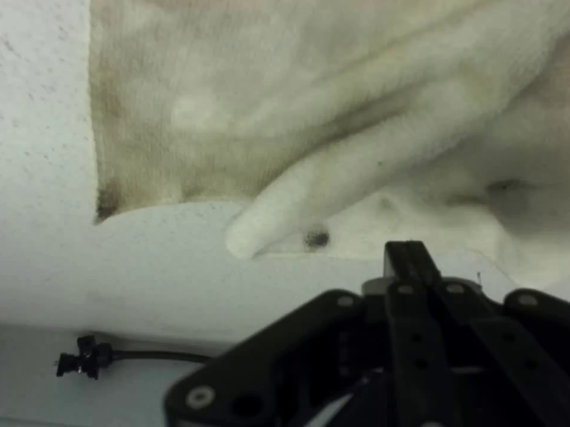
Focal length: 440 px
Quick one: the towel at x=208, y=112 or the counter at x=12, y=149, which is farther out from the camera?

The counter.

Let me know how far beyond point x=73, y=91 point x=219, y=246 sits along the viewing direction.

0.109 m.

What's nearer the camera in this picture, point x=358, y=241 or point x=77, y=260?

Point x=358, y=241.

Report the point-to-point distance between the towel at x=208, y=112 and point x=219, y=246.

0.131 m.

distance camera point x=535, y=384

0.078 m.

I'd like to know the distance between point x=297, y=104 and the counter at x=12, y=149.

0.156 m.

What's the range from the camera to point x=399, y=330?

0.099 m.

